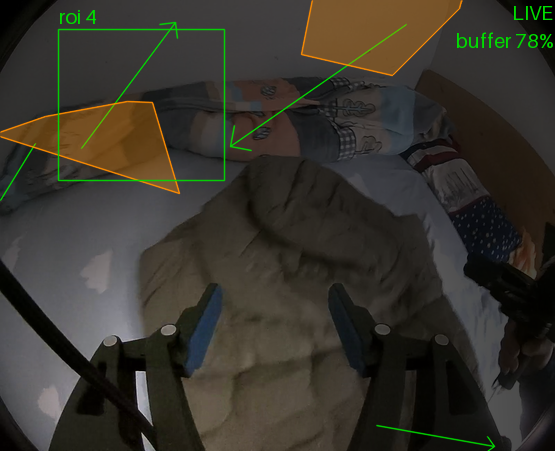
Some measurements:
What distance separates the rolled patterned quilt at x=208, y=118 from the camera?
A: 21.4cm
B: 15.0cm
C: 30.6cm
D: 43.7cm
D
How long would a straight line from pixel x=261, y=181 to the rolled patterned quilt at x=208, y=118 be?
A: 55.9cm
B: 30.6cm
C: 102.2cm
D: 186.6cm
B
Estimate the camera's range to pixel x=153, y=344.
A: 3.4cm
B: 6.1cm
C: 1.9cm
B
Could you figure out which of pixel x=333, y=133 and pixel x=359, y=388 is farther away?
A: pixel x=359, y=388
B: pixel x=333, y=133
B
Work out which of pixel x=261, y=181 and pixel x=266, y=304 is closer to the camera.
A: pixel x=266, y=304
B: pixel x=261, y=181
A
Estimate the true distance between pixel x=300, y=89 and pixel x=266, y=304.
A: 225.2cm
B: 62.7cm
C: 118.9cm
B
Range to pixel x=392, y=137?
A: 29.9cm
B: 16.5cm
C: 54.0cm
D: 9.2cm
C
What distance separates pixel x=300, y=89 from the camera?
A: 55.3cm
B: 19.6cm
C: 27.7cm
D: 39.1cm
A
